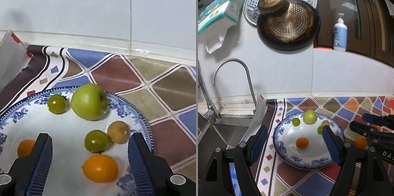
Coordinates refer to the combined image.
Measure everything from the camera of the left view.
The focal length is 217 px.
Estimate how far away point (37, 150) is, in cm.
10.2
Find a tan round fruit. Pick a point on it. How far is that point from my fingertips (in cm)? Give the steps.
Where the fingertips would meet: at (91, 140), depth ≈ 12.9 cm
Tan round fruit: at (117, 132), depth ≈ 25.1 cm
Ahead = object depth - fingertip depth = 25.1 - 12.9 = 12.2 cm
Right of the fingertips ≈ 3.2 cm
Down from the fingertips ≈ 2.5 cm
Straight-line distance = sqrt(ahead^2 + right^2 + down^2) = sqrt(12.2^2 + 3.2^2 + 2.5^2) = 12.9 cm
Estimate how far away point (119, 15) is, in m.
0.34
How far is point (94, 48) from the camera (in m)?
0.38
